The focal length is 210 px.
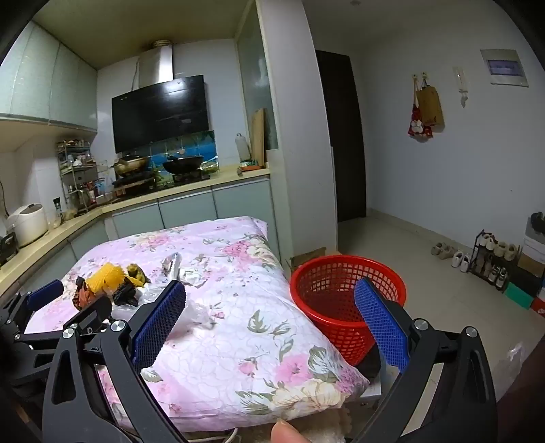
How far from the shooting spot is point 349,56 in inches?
70.27

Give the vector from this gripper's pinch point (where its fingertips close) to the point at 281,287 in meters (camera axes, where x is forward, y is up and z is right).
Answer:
(0.204, -0.067, 0.016)

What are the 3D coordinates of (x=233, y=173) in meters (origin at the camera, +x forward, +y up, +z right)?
(1.434, 0.355, -0.259)

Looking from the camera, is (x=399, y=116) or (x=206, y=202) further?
(x=399, y=116)

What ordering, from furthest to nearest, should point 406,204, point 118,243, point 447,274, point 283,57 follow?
point 406,204
point 447,274
point 283,57
point 118,243

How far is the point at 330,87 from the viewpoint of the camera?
6.120 feet

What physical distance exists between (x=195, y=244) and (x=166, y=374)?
38.9 cm

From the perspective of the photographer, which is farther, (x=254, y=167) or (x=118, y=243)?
(x=254, y=167)

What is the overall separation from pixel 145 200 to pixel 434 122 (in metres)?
2.201

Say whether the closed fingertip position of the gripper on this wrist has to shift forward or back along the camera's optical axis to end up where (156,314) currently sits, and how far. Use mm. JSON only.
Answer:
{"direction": "back", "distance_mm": 54}

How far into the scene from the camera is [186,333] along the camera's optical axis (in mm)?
246

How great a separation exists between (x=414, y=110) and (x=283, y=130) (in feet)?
4.389

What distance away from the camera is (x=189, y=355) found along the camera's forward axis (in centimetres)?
20.6

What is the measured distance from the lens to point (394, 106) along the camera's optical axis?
61.65 inches

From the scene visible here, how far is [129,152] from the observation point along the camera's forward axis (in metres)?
1.426

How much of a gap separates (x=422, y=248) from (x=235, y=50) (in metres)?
2.485

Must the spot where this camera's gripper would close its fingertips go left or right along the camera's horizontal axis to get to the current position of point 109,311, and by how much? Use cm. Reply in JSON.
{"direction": "left", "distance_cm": 13.0}

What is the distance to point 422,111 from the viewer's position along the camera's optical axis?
1228mm

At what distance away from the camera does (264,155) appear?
51.82 inches

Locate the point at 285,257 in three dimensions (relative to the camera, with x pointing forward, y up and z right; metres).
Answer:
(1.428, -0.228, 0.102)

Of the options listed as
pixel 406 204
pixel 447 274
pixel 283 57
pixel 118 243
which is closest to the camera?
pixel 118 243

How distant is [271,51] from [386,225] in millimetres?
1999

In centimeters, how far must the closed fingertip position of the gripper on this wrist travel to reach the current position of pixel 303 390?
13.4

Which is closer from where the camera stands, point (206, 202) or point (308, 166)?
point (308, 166)

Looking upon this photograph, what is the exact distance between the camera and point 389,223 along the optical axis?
2.109 metres

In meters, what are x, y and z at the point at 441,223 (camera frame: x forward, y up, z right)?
(1.437, 0.001, 1.558)

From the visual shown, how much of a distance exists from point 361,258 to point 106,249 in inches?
30.22
